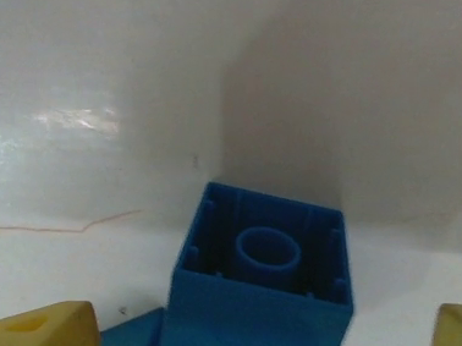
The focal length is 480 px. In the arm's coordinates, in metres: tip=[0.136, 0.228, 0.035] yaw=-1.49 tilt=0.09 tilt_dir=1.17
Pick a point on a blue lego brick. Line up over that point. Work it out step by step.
Blue lego brick: at (258, 317)
Where the gripper would land: (267, 327)
Gap right in the picture ≈ 0.000 m
Gap up in the picture ≈ 0.009 m
Picture right, in the arm's axes = (cos(yaw), sin(yaw)) = (cos(-1.49), sin(-1.49)) = (0.081, -0.997)
Picture up, in the arm's axes = (-sin(yaw), cos(yaw)) = (0.997, 0.081)
Move = gap right × picture right + gap up × picture up = 0.000 × (0.081, -0.997) + 0.009 × (0.997, 0.081) = (0.009, 0.001) m
Target = tip + move = (0.136, 0.228) + (0.009, 0.001) = (0.145, 0.229) m
Length of the move = √(0.009² + 0.001²) = 0.009 m
Already lined up (within 0.02 m)? 0.009 < 0.02, so yes
